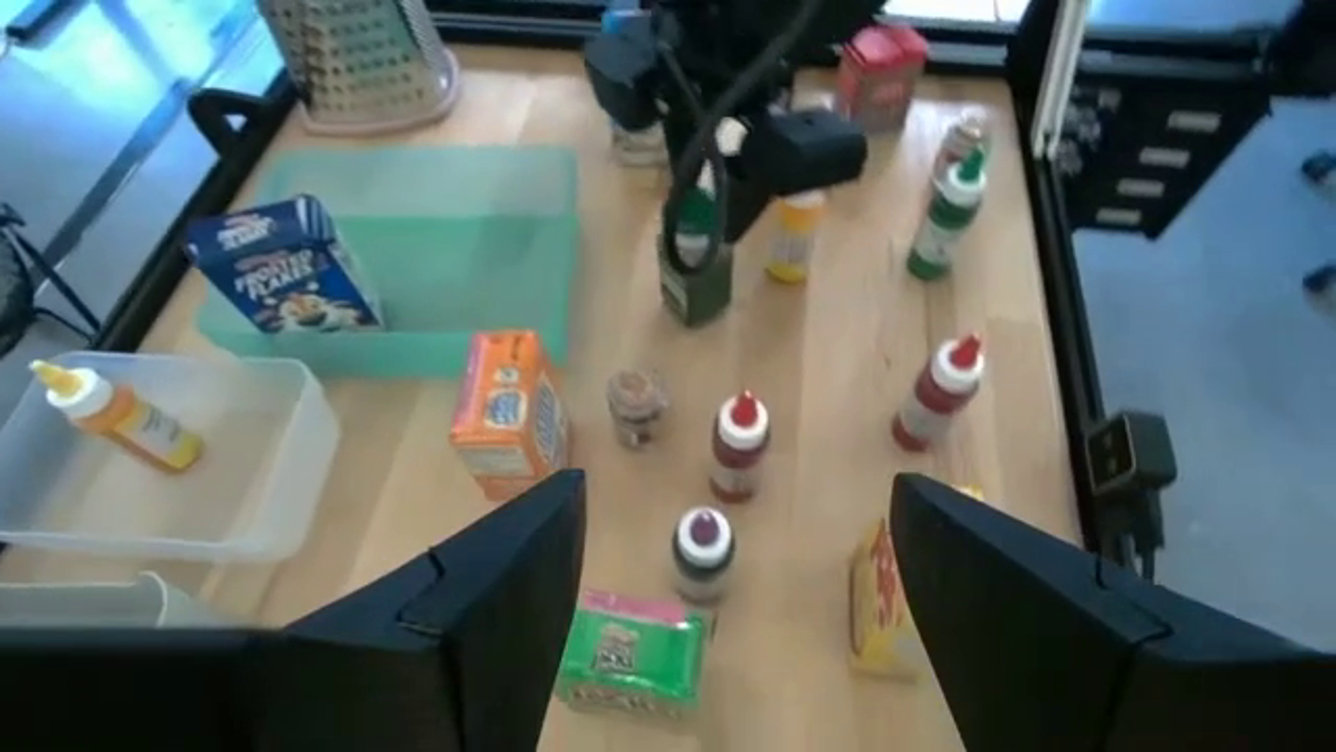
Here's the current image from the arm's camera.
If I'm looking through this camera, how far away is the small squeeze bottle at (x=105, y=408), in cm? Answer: 41.1 cm
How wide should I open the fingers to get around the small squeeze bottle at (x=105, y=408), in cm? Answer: 3.3 cm
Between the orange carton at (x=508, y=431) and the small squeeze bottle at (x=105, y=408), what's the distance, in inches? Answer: 10.6 in
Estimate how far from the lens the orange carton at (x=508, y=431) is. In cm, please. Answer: 35.2 cm
